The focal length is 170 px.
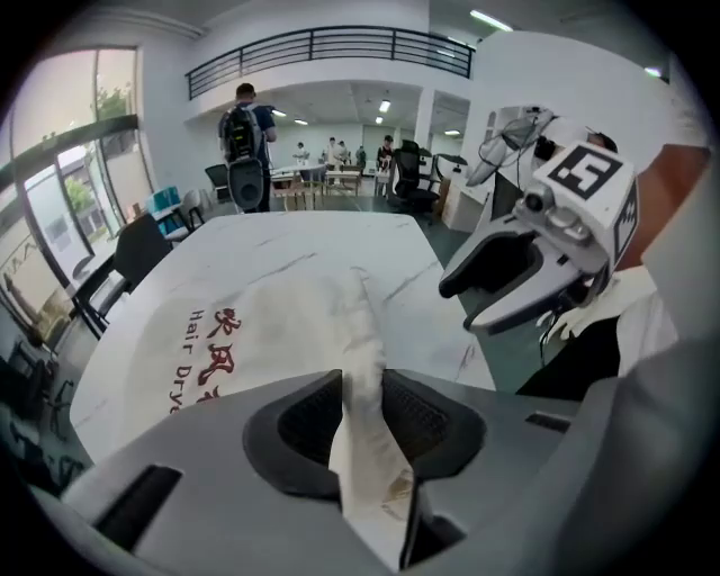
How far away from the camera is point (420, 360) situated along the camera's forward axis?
0.597 ft

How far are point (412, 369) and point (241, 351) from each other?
19.6 centimetres

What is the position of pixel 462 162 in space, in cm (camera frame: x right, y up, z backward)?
(172.3, 212.0, -224.2)

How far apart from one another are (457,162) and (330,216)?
3.04 meters

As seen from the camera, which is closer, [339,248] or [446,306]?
[446,306]

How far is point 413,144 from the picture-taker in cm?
196.3

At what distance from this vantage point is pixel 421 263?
1.042 ft

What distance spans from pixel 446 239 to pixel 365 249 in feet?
7.20

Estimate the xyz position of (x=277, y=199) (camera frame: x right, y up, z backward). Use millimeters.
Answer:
(-1861, 1951, -3308)

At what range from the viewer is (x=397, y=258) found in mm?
328

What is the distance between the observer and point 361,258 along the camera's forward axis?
32.1 centimetres

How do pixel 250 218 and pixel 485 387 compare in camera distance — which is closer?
pixel 485 387

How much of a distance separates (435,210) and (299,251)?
3064 mm

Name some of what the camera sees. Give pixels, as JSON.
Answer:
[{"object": "backpack", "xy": [242, 134]}]

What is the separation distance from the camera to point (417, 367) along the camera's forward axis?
0.578ft

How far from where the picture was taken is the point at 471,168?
2.26m

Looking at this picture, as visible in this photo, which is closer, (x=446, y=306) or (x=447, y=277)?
(x=447, y=277)

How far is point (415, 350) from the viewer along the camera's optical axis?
192 millimetres
